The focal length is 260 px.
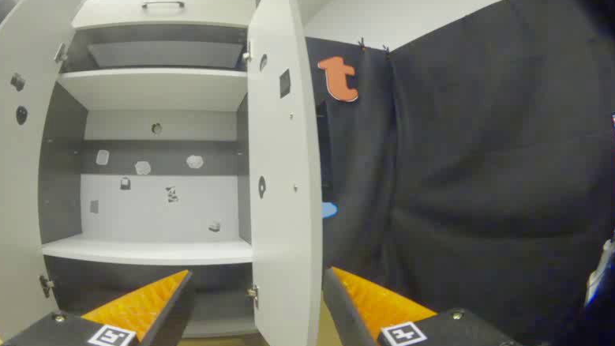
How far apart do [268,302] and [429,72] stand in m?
1.236

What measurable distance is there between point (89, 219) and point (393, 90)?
4.729ft

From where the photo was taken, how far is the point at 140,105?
1.953 ft

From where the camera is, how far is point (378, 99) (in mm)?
1165

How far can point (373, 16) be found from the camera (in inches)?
54.95

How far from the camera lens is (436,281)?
922 millimetres

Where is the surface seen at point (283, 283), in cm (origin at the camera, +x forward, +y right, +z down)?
(31.6, -2.6, 17.3)

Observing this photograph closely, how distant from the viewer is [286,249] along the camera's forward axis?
313 millimetres

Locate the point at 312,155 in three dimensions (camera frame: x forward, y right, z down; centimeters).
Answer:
(26.4, 0.5, -2.1)

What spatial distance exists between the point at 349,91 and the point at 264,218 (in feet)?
3.091

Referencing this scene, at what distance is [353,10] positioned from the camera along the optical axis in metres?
1.559

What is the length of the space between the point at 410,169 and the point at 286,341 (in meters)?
1.009

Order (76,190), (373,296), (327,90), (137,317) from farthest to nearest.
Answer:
(327,90), (76,190), (373,296), (137,317)

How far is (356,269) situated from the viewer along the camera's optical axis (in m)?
1.089

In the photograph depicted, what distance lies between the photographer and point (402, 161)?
115.6 centimetres

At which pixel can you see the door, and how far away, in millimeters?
(283, 193), 325 millimeters

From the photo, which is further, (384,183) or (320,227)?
(384,183)

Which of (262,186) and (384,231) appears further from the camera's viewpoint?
(384,231)
